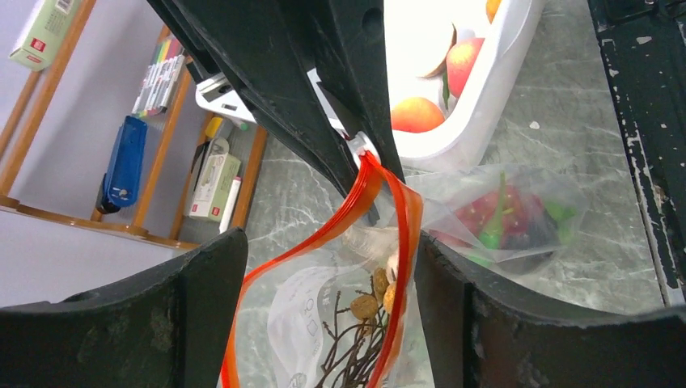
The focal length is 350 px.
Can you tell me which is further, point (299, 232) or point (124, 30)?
point (124, 30)

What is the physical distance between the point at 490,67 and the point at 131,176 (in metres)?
0.486

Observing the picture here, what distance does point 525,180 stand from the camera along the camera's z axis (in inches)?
14.55

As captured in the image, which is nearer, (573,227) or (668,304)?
(668,304)

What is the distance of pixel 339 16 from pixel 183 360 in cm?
10.4

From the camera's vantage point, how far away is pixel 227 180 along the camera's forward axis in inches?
23.00

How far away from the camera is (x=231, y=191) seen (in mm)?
582

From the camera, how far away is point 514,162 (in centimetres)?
38.8

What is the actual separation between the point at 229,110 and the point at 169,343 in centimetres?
41.5

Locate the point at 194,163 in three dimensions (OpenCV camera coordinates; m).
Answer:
(-0.272, -0.060, 0.642)

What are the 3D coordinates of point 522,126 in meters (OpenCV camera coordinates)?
(0.205, -0.079, 0.395)

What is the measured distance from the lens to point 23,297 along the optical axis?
1.570 ft

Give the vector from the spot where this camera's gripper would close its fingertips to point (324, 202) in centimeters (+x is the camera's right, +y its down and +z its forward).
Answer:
(-1.9, -0.8, 36.0)

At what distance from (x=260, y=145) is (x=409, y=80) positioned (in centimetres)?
27.8

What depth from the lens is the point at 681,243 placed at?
11.54 inches

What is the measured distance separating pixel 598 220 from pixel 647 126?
0.102 metres

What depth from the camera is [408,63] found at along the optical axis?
0.490 meters

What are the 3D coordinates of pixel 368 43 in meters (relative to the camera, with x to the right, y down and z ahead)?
(0.008, -0.048, 0.110)

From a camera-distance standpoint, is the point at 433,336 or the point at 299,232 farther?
the point at 299,232

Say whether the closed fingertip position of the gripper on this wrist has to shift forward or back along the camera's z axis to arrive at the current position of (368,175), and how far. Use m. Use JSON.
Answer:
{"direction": "back", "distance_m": 0.021}

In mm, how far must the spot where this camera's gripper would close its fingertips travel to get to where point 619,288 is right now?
302

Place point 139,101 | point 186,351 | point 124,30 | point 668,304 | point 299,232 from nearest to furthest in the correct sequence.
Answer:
point 186,351 → point 668,304 → point 299,232 → point 139,101 → point 124,30

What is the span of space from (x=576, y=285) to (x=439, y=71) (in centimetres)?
28.9

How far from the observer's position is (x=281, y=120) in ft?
0.374

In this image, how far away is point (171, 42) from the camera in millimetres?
574

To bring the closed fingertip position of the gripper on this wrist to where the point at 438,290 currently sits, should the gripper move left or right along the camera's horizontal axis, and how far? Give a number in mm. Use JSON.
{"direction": "right", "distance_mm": 36}

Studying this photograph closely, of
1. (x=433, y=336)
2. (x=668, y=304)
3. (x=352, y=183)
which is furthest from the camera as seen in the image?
(x=668, y=304)
